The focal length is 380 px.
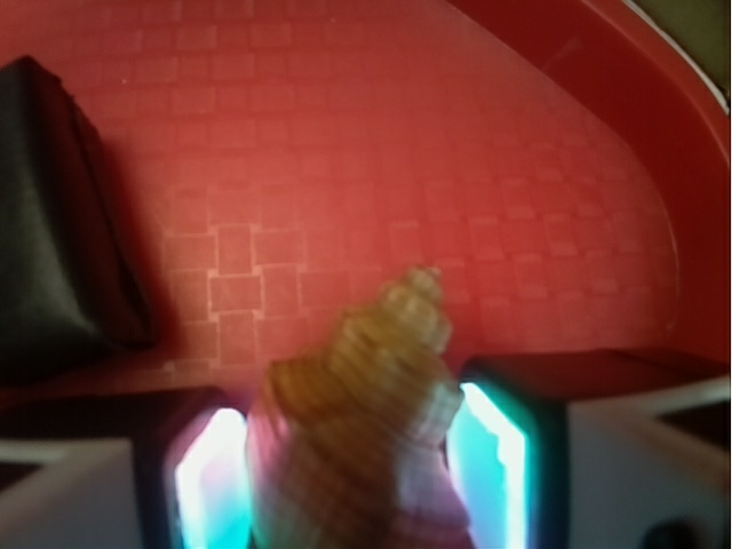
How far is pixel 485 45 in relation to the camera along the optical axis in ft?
0.304

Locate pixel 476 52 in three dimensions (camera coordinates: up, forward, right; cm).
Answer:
(5.8, 9.2, 3.3)

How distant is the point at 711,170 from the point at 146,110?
0.128m

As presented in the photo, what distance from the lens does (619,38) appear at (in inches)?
3.00

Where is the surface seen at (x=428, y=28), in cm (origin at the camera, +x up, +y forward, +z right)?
(6.4, 9.2, 2.0)

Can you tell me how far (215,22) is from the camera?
0.288 feet

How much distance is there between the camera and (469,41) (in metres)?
0.092

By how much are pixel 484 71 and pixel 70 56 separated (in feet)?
0.332

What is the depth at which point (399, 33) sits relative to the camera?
0.091 meters

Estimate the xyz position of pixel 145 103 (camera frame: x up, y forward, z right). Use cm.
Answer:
(4.0, 8.2, -4.6)

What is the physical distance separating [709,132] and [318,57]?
90 mm

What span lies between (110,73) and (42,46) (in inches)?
0.86

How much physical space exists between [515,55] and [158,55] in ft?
0.290

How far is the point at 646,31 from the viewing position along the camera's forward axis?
0.075 metres

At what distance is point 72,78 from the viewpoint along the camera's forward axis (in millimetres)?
82

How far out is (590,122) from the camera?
91 millimetres

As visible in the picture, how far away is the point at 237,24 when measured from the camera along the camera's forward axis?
88 millimetres
